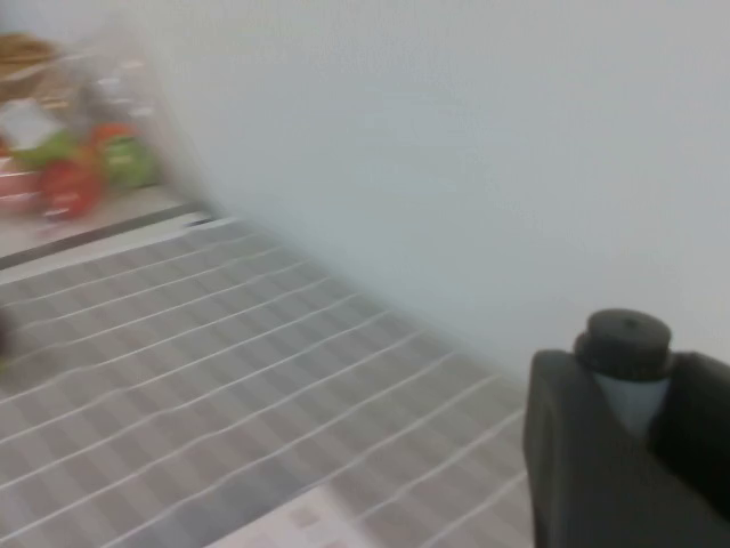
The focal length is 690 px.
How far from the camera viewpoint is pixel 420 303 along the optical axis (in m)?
0.72

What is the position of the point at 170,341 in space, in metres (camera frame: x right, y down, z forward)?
(-0.187, 0.061, 0.696)

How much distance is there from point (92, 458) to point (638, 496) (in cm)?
54.3

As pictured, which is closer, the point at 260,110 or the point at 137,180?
the point at 260,110

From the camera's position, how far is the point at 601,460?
8.1cm

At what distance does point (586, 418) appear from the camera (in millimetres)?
91

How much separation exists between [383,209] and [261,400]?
22.7 centimetres

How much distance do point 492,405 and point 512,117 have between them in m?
0.26

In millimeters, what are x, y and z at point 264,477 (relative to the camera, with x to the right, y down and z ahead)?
(-71, 152, 537)

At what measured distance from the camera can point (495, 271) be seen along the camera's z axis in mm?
620

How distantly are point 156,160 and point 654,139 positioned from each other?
2.583ft

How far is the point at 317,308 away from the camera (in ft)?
2.54

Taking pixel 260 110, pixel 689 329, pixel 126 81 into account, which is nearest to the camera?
pixel 689 329

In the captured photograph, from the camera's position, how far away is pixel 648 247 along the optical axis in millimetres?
493

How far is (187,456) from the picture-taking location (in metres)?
0.56

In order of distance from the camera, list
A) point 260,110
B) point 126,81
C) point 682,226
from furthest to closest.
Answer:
point 126,81 > point 260,110 > point 682,226

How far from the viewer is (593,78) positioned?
1.528 feet

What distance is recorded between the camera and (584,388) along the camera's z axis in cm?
9.9

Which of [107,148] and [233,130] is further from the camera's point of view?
[107,148]

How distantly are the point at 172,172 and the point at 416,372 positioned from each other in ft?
1.81

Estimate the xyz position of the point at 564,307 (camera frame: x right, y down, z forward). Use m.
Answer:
(0.174, 0.022, 0.578)

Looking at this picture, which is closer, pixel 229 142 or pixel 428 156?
pixel 428 156

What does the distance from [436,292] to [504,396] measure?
12.2 centimetres
